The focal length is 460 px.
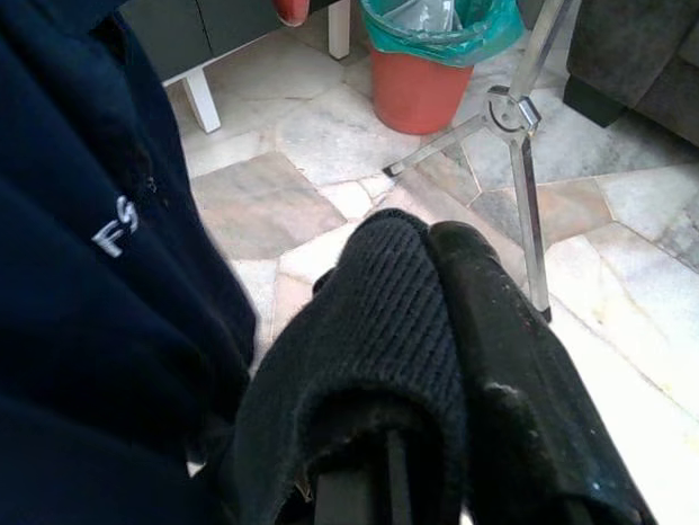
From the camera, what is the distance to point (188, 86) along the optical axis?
919mm

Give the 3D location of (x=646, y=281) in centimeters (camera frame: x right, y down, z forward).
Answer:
(53.8, 3.4, 83.1)

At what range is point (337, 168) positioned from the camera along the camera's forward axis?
37.42 inches

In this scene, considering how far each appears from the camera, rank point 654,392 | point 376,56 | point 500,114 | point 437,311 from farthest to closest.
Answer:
point 376,56, point 654,392, point 500,114, point 437,311

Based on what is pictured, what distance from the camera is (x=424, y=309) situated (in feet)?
0.20

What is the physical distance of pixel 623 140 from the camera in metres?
1.01

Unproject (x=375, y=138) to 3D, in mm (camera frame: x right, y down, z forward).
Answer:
(57, -270, 996)

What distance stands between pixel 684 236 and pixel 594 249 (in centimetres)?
18.6

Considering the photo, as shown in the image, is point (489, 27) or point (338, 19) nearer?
point (489, 27)

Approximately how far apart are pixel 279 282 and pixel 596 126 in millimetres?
788

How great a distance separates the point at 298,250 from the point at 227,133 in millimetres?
340

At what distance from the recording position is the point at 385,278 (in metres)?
0.06

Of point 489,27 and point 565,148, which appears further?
point 565,148

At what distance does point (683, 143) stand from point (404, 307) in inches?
48.24

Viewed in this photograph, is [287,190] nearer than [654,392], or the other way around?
[654,392]

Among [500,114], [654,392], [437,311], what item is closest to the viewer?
[437,311]

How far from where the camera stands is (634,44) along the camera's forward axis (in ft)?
2.80

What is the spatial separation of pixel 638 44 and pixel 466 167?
1.225 feet

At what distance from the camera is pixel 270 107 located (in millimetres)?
1037

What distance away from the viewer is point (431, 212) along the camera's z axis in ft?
2.94

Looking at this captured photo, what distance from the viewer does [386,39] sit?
802 mm

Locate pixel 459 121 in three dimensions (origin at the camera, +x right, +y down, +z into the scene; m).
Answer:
(0.248, -0.317, 1.027)
